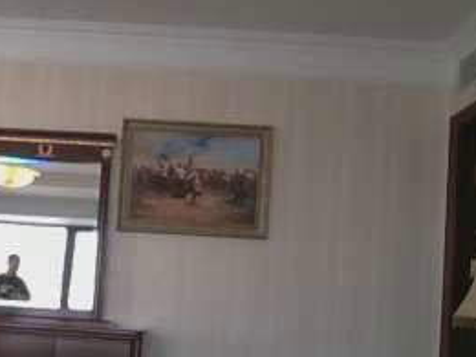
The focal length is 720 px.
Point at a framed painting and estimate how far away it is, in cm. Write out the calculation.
Position in the image: (193, 174)
Opposite edges: (122, 174), (268, 182)
Size in pixels = sqrt((268 - 122)**2 + (182 - 174)**2) = 146 px
Physical size ~ 78.2 cm
Distance = focal length * physical size / size in pixels = 720 * 78.2 / 146 = 385.6 cm
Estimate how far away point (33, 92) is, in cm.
392.5
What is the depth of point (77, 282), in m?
3.825
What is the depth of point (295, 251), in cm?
384.0
